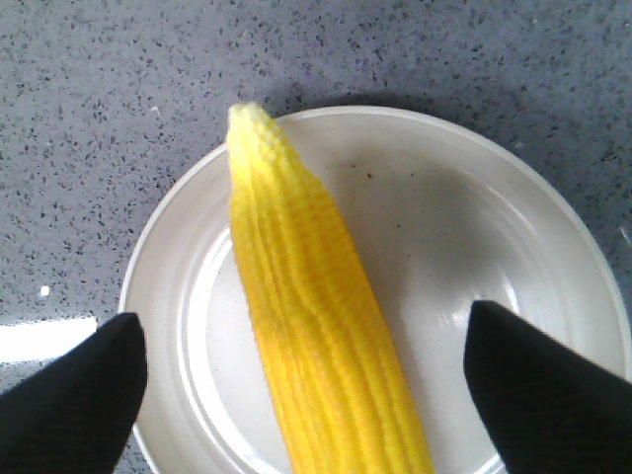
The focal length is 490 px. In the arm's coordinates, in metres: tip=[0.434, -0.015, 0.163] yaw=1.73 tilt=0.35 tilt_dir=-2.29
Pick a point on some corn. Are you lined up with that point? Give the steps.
Corn: pixel (348, 417)
Spot straight below the gripper: (329, 298)
Offset right in the picture ≈ 0.008 m
Offset up in the picture ≈ -0.035 m
Picture right, in the arm's axes = (cos(yaw), sin(yaw)) = (cos(1.73), sin(1.73)) = (-0.159, 0.987)
Picture up, in the arm's axes = (-sin(yaw), cos(yaw)) = (-0.987, -0.159)
Move = offset right · picture right + offset up · picture up = 0.008 · (-0.159, 0.987) + (-0.035) · (-0.987, -0.159) = (0.033, 0.013) m
New position = tip + move = (0.434, -0.015) + (0.033, 0.013) = (0.467, -0.002) m
Distance to move = √(0.033² + 0.013²) = 0.035 m
Lined up (within 0.02 m)? 0.035 ≥ 0.02, so no
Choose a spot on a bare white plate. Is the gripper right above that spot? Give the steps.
Bare white plate: pixel (455, 224)
Spot straight below the gripper: (329, 298)
Offset right in the picture ≈ 0.042 m
Offset up in the picture ≈ 0.020 m
Picture right, in the arm's axes = (cos(yaw), sin(yaw)) = (cos(1.73), sin(1.73)) = (-0.159, 0.987)
Picture up, in the arm's axes = (-sin(yaw), cos(yaw)) = (-0.987, -0.159)
Move = offset right · picture right + offset up · picture up = 0.042 · (-0.159, 0.987) + 0.020 · (-0.987, -0.159) = (-0.026, 0.038) m
New position = tip + move = (0.434, -0.015) + (-0.026, 0.038) = (0.408, 0.023) m
Distance to move = √((-0.026)² + 0.038²) = 0.046 m
Lined up (within 0.02 m)? 0.046 ≥ 0.02, so no
